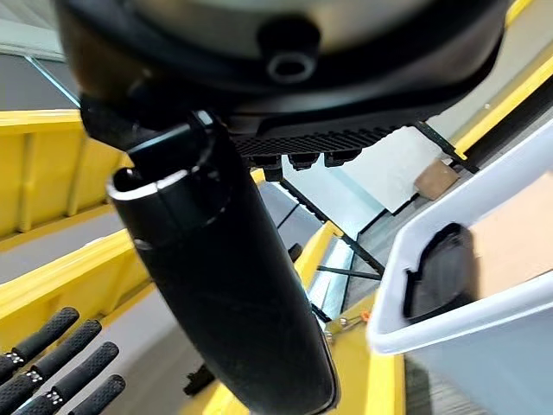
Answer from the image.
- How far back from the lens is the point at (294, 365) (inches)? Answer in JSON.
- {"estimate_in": 3.1}
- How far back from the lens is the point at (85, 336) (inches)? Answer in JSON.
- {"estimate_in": 8.6}
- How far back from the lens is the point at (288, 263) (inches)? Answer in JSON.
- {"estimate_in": 2.9}
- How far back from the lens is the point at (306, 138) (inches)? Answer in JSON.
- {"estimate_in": 2.9}
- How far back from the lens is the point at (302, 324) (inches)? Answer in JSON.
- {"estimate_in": 3.0}
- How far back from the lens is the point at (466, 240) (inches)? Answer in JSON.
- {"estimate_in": 19.0}
